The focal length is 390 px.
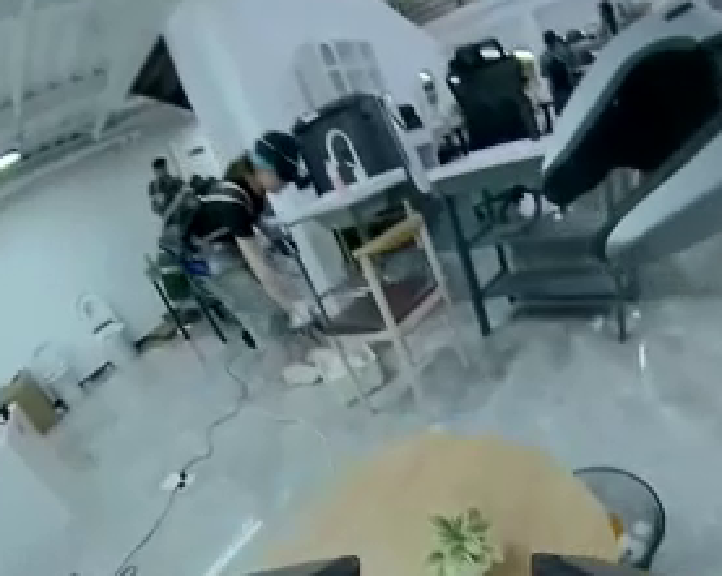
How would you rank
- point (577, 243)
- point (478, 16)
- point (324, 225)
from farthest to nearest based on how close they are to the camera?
1. point (478, 16)
2. point (324, 225)
3. point (577, 243)

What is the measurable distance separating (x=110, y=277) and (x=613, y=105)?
571.2cm

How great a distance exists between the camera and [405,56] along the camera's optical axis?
4.98 meters

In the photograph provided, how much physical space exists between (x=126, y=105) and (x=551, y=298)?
480.9 centimetres

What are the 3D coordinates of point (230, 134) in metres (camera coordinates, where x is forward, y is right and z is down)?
(2.889, -0.957, -1.129)

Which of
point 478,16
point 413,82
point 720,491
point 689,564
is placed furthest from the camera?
point 478,16

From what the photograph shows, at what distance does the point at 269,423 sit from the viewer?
6.083 ft

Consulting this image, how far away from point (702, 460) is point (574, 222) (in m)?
1.11

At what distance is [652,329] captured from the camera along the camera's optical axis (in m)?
1.31

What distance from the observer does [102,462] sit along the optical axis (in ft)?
7.50

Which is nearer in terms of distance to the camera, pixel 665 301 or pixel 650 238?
pixel 650 238

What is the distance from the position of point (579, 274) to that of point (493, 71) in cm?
157.8

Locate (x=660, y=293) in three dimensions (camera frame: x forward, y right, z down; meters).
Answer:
(1.496, 1.360, -0.031)

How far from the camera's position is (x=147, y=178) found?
518.1 centimetres

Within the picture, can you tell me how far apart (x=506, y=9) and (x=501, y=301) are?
6103mm

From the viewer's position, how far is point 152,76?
390.1cm

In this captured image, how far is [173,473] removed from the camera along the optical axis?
1.79 m

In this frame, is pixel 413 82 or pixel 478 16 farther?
pixel 478 16

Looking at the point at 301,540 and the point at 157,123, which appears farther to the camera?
the point at 157,123

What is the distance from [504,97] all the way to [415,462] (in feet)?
8.25

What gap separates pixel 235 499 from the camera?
1.42 meters

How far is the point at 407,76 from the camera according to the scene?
16.215 feet

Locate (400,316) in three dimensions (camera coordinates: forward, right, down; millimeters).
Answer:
(1316, 129, 94)
